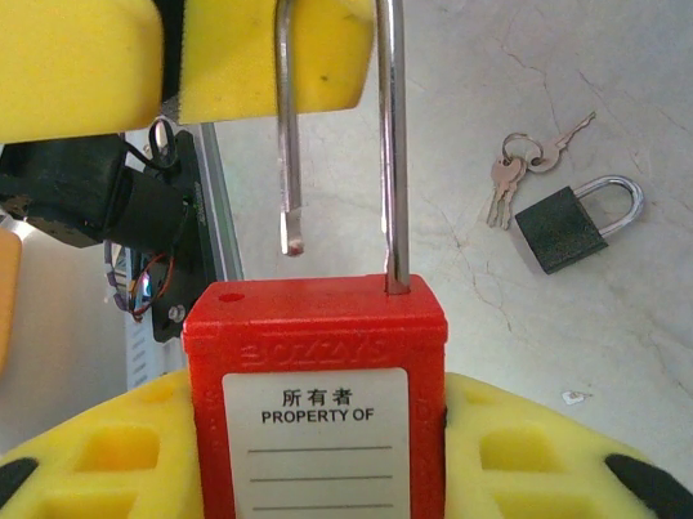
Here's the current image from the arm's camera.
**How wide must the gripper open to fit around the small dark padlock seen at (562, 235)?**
I'd put it at 1.2 inches.

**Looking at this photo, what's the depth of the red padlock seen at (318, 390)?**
Looks like 2.8 inches.

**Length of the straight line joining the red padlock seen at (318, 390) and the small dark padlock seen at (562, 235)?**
Approximately 7.4 inches.

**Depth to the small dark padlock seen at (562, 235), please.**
About 8.8 inches.

